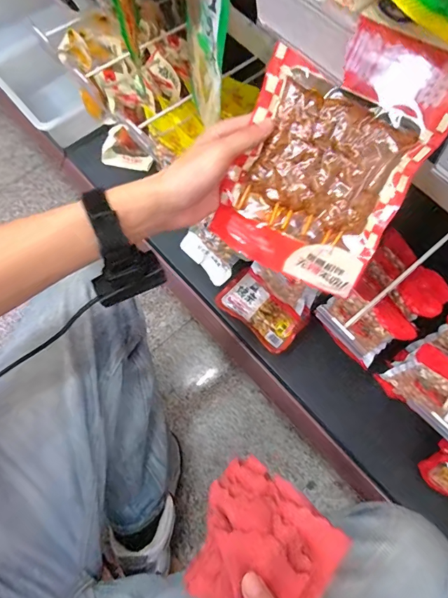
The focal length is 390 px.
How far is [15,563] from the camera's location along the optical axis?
36.7 cm

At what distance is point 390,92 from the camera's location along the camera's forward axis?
32.6 cm

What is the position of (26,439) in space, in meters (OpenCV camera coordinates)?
(-0.219, 0.156, 0.437)

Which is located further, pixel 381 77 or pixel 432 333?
pixel 432 333

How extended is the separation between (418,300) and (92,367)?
0.451 meters

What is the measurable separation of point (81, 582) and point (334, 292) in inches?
16.06

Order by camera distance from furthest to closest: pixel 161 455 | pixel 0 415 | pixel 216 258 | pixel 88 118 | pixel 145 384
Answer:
pixel 88 118, pixel 216 258, pixel 161 455, pixel 145 384, pixel 0 415

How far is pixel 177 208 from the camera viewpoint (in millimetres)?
362

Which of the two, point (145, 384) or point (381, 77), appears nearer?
point (381, 77)

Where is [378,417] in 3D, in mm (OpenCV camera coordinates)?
(300, 230, 730)

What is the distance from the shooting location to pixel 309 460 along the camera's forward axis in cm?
78.5

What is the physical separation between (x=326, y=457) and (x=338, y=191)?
0.617 metres

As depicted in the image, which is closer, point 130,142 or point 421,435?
point 421,435

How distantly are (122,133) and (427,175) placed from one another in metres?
0.534

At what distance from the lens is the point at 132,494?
1.889ft

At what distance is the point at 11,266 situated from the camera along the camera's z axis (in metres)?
0.325

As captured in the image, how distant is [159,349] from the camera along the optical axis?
0.881m

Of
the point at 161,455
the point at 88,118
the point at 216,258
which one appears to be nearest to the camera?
the point at 161,455

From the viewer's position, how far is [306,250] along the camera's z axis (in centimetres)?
38.5

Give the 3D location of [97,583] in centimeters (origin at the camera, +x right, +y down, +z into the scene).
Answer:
(-14.0, 31.5, 42.3)

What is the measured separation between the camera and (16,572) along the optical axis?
1.194 feet

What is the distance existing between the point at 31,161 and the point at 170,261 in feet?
1.875

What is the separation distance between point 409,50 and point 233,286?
1.612ft
